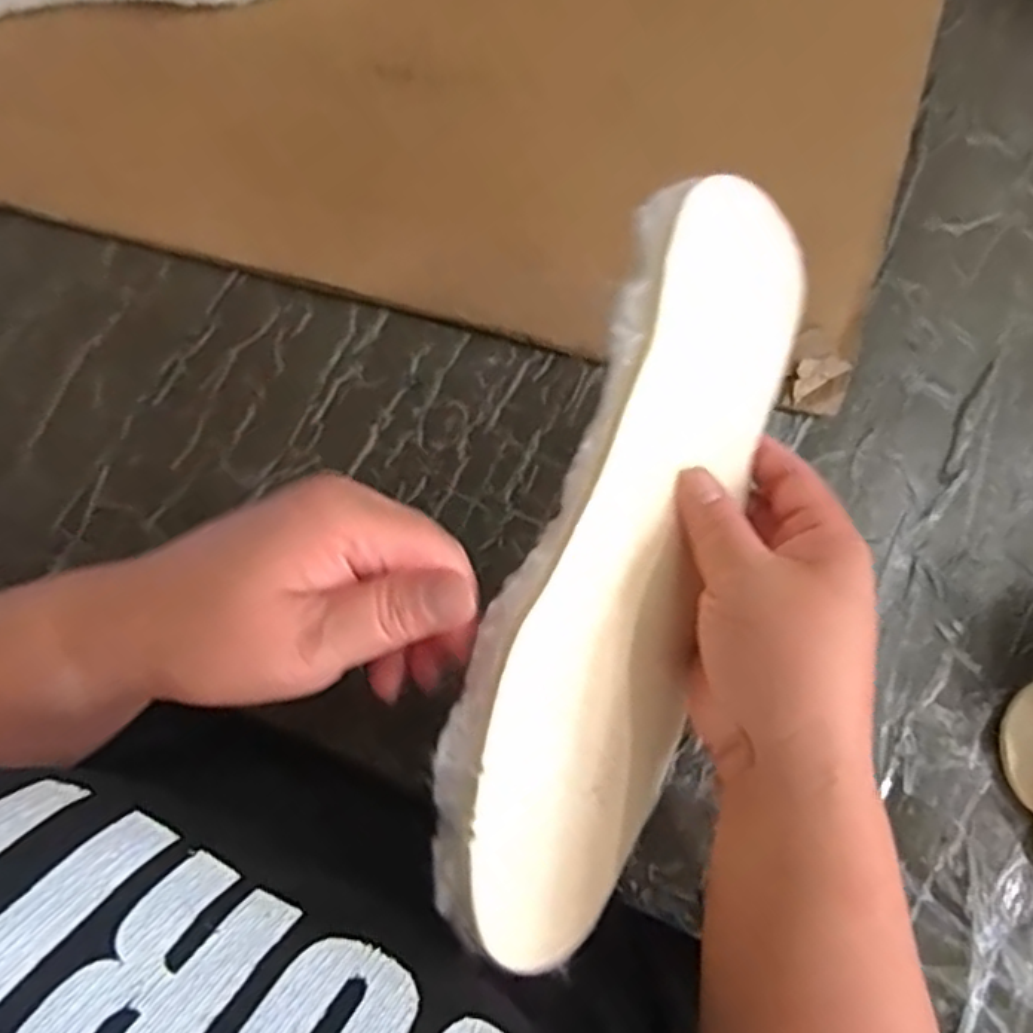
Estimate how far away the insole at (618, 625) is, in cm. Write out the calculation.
Edge pixels: (762, 190), (485, 953)
Actual span ≈ 29.0 cm
Apparent span = √((762 − 485)² + (953 − 190)²) = 812 px
Focal length ≈ 880 px
Depth = focal length × actual span ÷ apparent span = 880 × 29.0 ÷ 812 = 31.4 cm
